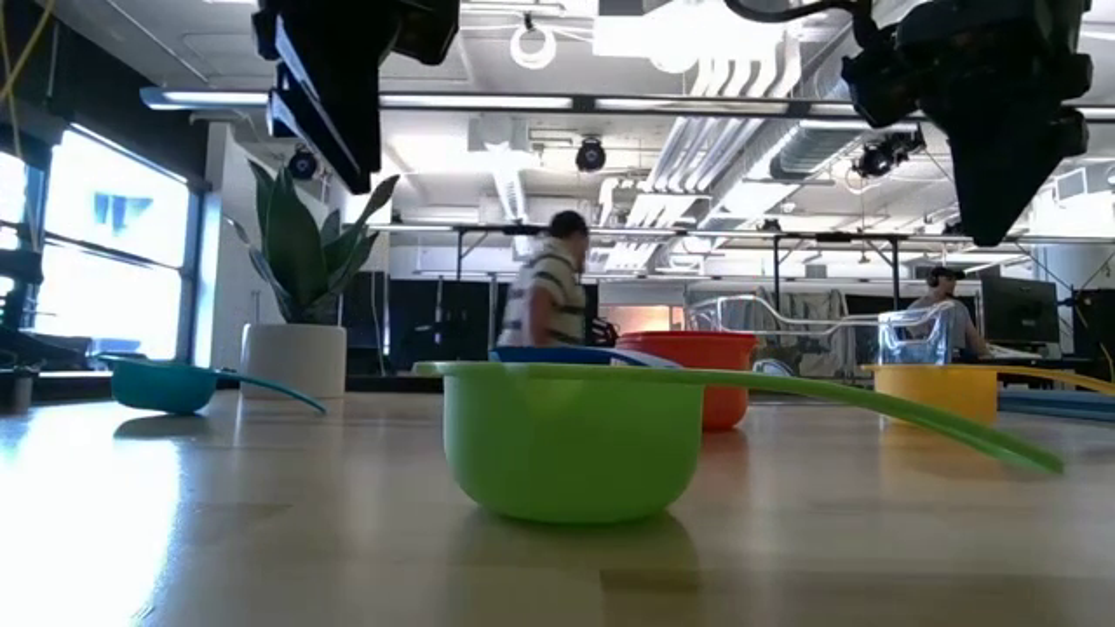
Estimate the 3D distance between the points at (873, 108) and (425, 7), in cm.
29.1
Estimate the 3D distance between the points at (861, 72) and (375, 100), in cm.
28.7
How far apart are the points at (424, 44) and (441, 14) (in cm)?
3.0
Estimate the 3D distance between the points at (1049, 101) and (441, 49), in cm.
33.3
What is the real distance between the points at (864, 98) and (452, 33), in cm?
26.1
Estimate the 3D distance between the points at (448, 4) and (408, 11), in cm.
2.4
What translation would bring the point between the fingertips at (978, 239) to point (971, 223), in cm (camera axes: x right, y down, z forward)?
-1.2, -0.7, -1.0
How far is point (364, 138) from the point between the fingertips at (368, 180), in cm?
2.5
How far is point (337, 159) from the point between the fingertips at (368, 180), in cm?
2.5
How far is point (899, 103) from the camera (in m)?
0.37
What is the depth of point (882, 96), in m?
0.36
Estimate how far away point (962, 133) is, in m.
0.31
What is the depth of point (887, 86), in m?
0.35
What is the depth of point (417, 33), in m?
0.35
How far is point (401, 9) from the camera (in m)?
0.33
